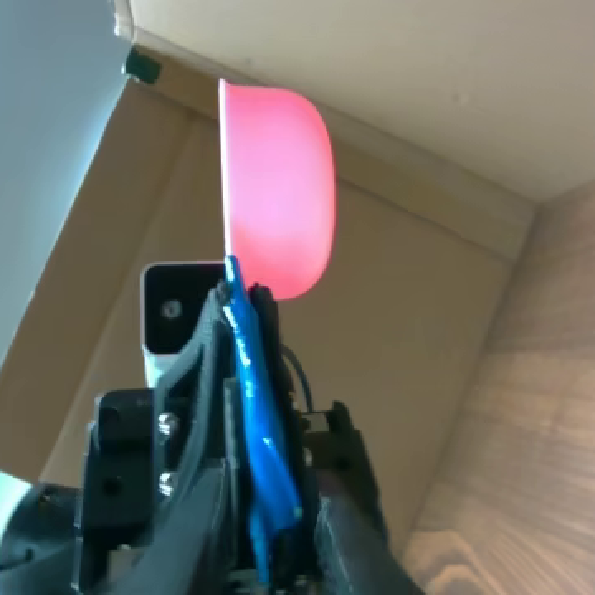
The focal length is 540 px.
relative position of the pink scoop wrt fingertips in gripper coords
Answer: 0.2 centimetres right; 4.1 centimetres up; 8.3 centimetres forward.
